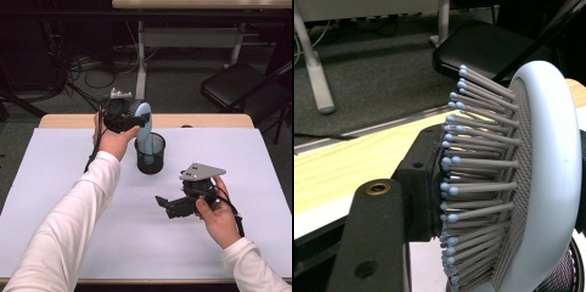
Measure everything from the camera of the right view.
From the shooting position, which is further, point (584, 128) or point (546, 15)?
point (546, 15)

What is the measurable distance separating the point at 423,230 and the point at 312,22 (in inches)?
72.83

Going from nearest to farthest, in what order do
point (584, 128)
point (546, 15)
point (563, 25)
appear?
1. point (584, 128)
2. point (563, 25)
3. point (546, 15)

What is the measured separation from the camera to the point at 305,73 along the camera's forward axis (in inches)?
58.47

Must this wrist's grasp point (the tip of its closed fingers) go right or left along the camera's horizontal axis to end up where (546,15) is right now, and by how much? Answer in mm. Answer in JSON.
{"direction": "right", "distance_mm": 429}

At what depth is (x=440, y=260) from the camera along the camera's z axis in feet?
0.843

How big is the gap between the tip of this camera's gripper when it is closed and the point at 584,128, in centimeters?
34.0

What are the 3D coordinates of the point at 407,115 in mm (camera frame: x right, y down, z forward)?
(-149, -149, 1319)

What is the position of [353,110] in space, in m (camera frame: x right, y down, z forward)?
(-0.401, -0.169, 1.328)

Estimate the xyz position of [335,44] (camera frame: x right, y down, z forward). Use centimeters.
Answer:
(-60.4, -60.2, 168.3)

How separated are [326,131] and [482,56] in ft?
2.464

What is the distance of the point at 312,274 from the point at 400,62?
1.628 m

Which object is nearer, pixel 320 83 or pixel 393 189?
pixel 393 189

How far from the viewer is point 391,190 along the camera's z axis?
0.075 metres

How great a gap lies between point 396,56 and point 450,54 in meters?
0.807

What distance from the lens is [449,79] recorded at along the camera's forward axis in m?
1.515

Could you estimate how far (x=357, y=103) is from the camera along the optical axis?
4.440 ft

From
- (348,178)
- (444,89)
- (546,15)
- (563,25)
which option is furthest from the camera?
(444,89)

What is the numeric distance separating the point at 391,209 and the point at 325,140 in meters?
1.230

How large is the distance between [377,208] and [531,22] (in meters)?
1.326

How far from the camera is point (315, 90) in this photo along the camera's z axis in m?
1.340

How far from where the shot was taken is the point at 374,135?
0.392m

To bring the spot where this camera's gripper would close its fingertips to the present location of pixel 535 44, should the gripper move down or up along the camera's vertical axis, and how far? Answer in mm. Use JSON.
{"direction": "up", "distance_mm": 279}

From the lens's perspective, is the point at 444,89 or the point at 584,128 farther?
the point at 444,89

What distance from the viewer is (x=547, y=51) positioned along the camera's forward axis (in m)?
0.998

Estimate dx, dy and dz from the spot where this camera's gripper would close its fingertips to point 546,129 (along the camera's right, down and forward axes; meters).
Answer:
(0.001, -0.007, -0.038)

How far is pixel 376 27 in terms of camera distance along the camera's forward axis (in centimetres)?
185.4
